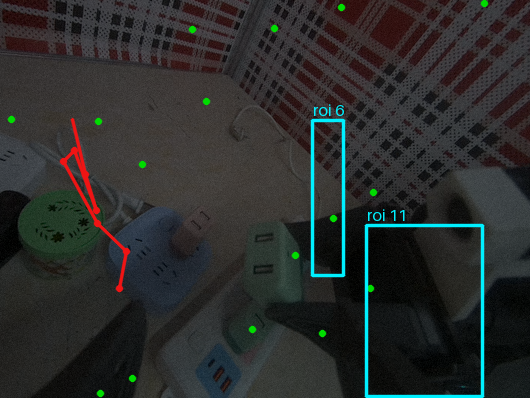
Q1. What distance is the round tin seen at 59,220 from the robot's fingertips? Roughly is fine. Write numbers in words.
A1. Twenty-two centimetres.

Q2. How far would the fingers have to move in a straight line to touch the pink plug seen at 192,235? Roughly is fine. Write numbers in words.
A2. Eighteen centimetres.

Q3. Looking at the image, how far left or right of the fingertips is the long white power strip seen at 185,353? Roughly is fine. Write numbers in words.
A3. Left five centimetres.

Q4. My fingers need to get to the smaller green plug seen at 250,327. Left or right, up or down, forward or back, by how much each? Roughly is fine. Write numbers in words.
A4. Right one centimetre, down thirteen centimetres, forward eight centimetres.

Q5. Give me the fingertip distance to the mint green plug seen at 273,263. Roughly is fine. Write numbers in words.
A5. Five centimetres.

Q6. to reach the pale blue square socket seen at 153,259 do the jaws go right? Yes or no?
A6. No.

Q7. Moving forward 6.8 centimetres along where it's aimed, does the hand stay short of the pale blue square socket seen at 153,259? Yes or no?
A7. Yes.

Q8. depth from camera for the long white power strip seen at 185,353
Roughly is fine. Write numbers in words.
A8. Twenty-three centimetres.

